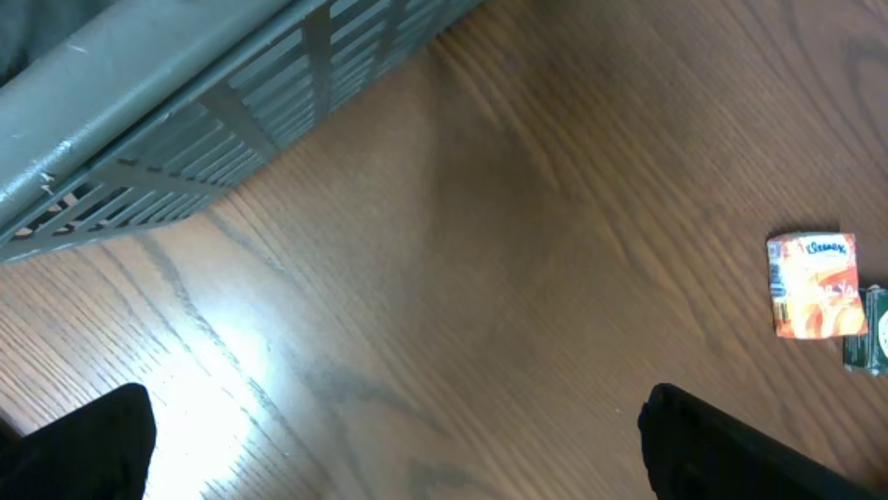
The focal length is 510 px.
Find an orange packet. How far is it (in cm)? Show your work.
Position in the image: (814, 257)
Edge pixels: (811, 235), (821, 337)
Size in the image = √((821 - 811)² + (337 - 235)²) = 102 px
True size ≈ 7.3 cm
Depth = focal length · true size / size in the image = 510 · 7.3 / 102 = 36.5 cm
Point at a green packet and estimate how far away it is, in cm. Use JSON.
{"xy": [865, 349], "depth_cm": 37.0}
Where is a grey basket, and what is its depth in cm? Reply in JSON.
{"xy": [183, 88], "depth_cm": 12.4}
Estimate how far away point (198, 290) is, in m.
0.345
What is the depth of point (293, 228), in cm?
35.1
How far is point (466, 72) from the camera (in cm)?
36.5
